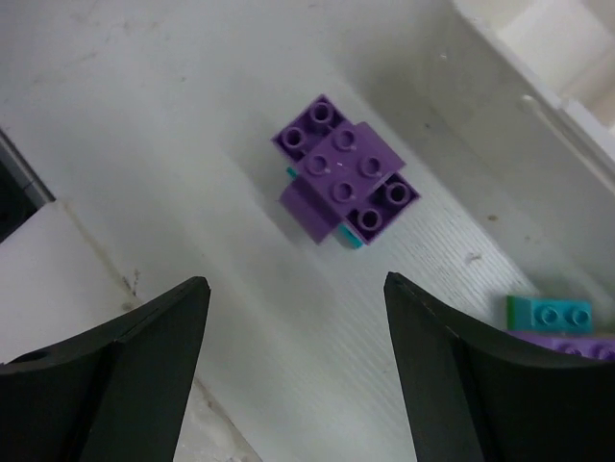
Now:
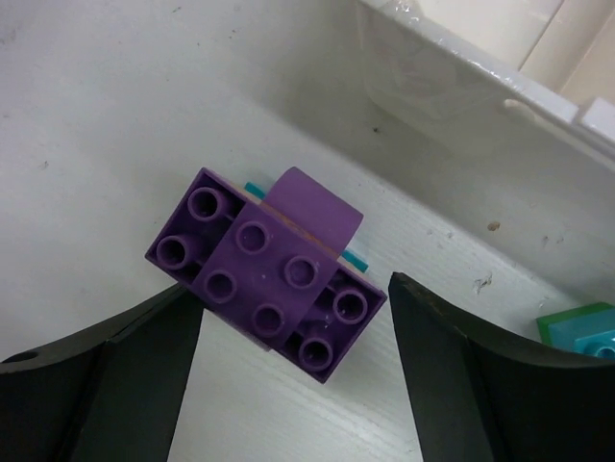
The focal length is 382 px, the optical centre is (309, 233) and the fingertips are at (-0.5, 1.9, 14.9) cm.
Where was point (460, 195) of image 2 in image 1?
[474, 188]
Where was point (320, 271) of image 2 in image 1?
[383, 169]
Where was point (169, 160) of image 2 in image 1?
[270, 104]
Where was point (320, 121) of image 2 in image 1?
[390, 108]
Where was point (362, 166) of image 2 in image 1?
[411, 148]
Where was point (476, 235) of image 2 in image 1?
[478, 221]
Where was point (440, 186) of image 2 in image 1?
[461, 178]
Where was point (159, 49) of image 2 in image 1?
[291, 27]
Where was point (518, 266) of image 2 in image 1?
[503, 253]
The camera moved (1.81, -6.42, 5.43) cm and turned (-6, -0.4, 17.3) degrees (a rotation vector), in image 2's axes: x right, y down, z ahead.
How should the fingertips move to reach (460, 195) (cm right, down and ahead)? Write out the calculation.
In image 1: (474, 188)
Lens distortion: small
Corrected for the turn = (474, 188) rotated by (6, 0.4, -17.3) degrees = (454, 98)
Shift in y = 98 − 195 = -97 px
Pixels from centre = 98 − 233 = -135 px
Depth = (focal length × move down − pixels from centre × move ahead) / shift = (382 × (-6.42) − (-135) × 5.43) / (-97) = (-2452.44 − (-733.05)) / (-97) = -1719.39 / (-97) = 17.7 cm
Right of the camera = (x − centre x) × depth / focal length = (460 − 309) × 17.7 / 382 = 7.0 cm
Down from the camera = (y − centre y) × depth / focal length = (195 − 233) × 17.7 / 382 = -1.8 cm
Offset = (right, down, depth) − fingertips = (7.0, -1.8, 17.7) − (-0.5, 1.9, 14.9) = (7.5, -3.7, 2.8) cm
Between the fingers? no
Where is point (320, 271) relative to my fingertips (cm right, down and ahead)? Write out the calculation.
In image 1: (383, 169)
Lens distortion: small
Corrected for the turn = (383, 169) rotated by (6, 0.4, -17.3) degrees = (359, 107)
Shift in y = 107 − 271 = -164 px
Pixels from centre = 107 − 233 = -126 px
Depth = (focal length × move down − pixels from centre × move ahead) / shift = (382 × (-6.42) − (-126) × 5.43) / (-164) = (-2452.44 − (-684.18)) / (-164) = -1768.26 / (-164) = 10.8 cm
Right of the camera = (x − centre x) × depth / focal length = (320 − 309) × 10.8 / 382 = 0.3 cm
Down from the camera = (y − centre y) × depth / focal length = (271 − 233) × 10.8 / 382 = 1.1 cm
Offset = (right, down, depth) − fingertips = (0.3, 1.1, 10.8) − (-0.5, 1.9, 14.9) = (0.8, -0.8, -4.1) cm
Between the fingers? no
